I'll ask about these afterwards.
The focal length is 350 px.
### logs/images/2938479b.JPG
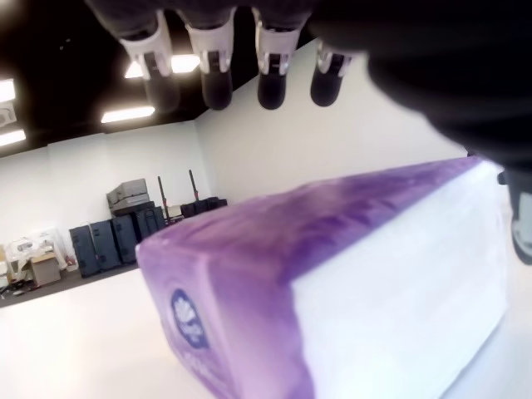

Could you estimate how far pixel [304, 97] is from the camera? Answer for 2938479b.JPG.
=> That's 4.59 m.
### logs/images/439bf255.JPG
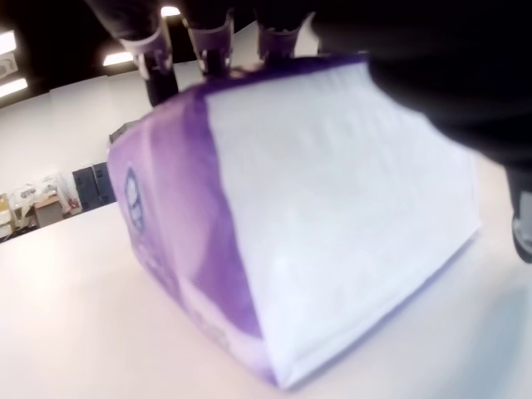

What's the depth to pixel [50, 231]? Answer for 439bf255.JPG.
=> Close to 0.36 m.
